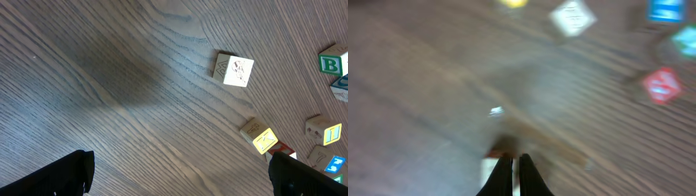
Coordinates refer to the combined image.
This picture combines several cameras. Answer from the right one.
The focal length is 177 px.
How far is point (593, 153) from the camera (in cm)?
20.8
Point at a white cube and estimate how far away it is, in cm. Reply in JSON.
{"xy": [572, 16], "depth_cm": 20.2}
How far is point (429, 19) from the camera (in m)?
0.20
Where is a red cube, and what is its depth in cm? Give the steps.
Location: (662, 86)
Edges: (654, 71), (670, 99)
Span in the image = sqrt((670 - 654)^2 + (99 - 71)^2) = 32 px
Actual span ≈ 3.4 cm
Depth = focal length * actual span / span in the image = 177 * 3.4 / 32 = 18.8 cm
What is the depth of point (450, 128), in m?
0.21
